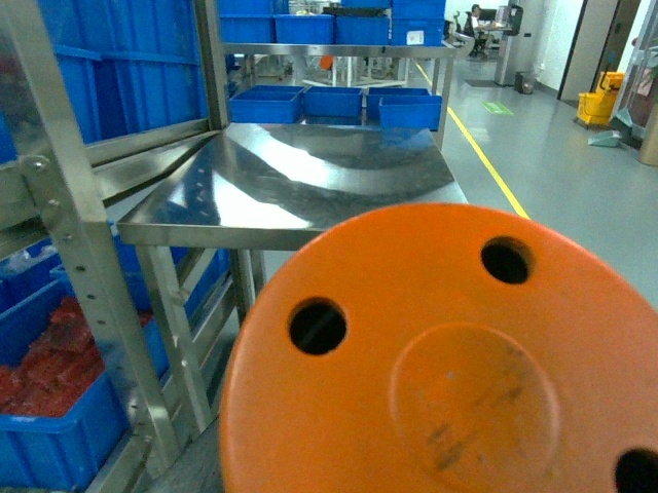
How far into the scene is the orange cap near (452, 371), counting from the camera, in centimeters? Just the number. 7.2
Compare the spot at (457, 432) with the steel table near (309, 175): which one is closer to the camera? spot at (457, 432)
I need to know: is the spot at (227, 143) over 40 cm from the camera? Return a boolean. true
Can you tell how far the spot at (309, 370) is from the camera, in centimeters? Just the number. 7.4
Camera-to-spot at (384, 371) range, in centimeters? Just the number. 7.3
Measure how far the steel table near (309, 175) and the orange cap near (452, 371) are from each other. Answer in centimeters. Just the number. 75.9
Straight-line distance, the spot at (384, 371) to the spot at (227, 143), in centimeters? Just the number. 98.6
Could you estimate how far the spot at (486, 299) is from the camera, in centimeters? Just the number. 7.9
